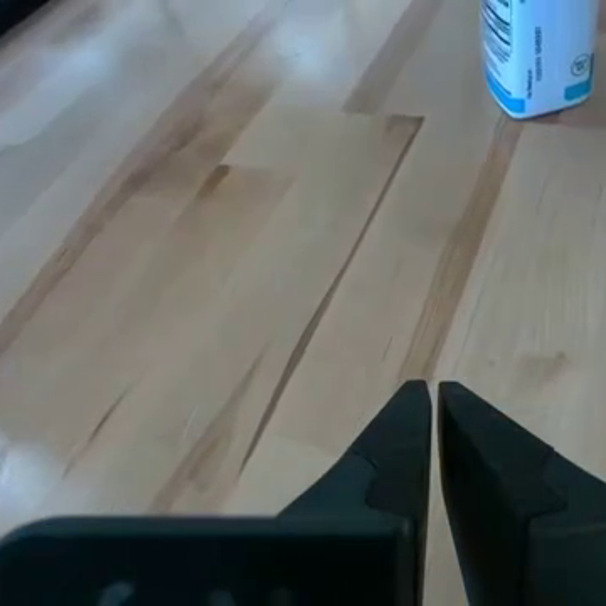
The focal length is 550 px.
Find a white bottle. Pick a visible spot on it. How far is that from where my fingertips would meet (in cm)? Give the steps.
Where the fingertips would meet: at (433, 403), depth ≈ 11.0 cm
White bottle: at (537, 32), depth ≈ 20.2 cm
Ahead = object depth − fingertip depth = 20.2 − 11.0 = 9.2 cm
Right of the fingertips ≈ 4.7 cm
Down from the fingertips ≈ -12.1 cm
Straight-line distance = √(ahead² + right² + down²) = √(9.2² + 4.7² + (-12.1)²) = 15.9 cm
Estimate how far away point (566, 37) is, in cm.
20.5
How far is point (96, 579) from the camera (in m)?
0.04
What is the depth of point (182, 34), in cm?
34.3
